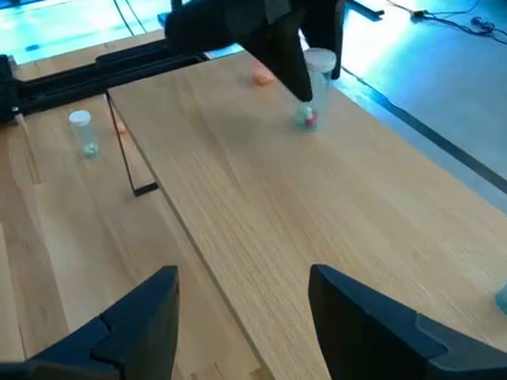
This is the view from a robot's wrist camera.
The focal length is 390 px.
- Does the TCP fall short of the upright medicine bottle at (x=309, y=105) after 16 inches along its heading? Return a boolean.
- False
- Where's the upright medicine bottle at (x=309, y=105) relative to the claw, left or right? Tell me briefly.
- Should be right.
- What is the up/down distance the TCP must travel in the tool frame to align with the upright medicine bottle at (x=309, y=105)? Answer in a sentence.
- The upright medicine bottle at (x=309, y=105) is 1 inch up.
